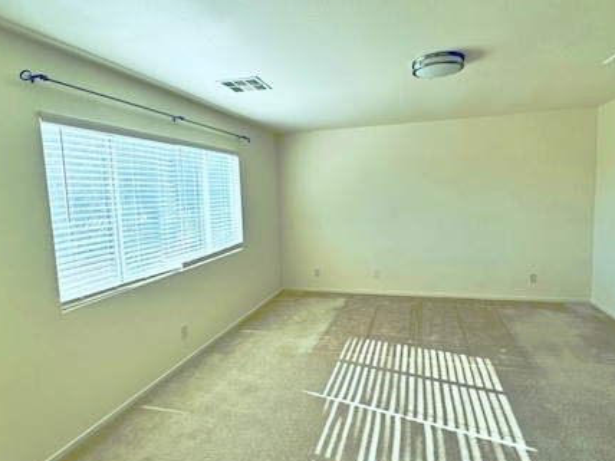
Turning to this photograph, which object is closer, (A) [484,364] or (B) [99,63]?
(B) [99,63]

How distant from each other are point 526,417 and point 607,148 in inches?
130

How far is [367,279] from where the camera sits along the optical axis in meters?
4.97

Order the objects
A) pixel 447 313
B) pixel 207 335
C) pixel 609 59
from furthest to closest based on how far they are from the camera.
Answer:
pixel 447 313
pixel 207 335
pixel 609 59

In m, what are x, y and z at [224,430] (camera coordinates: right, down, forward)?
(-0.52, 1.26, 2.18)

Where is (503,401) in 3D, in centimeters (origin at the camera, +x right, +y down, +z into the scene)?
(134, 117, 237)

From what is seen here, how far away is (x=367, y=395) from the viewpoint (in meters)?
2.50

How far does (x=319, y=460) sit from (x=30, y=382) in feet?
5.31

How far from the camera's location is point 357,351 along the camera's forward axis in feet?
10.5

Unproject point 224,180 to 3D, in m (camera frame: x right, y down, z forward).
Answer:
(-0.92, -0.56, 3.84)

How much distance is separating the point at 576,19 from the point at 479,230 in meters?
3.02

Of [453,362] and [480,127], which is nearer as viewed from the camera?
[453,362]

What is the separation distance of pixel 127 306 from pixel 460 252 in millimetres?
3959

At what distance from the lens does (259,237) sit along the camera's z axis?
4594 millimetres

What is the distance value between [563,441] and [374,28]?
101 inches

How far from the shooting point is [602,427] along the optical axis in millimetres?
2082

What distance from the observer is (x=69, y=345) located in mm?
2076

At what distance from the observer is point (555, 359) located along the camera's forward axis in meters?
2.90

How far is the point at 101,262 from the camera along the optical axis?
229 centimetres

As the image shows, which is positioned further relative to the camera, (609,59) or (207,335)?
(207,335)

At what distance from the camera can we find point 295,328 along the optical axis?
12.5ft

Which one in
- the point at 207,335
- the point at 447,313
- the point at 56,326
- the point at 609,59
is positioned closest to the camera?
the point at 56,326

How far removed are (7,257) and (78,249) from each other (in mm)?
388
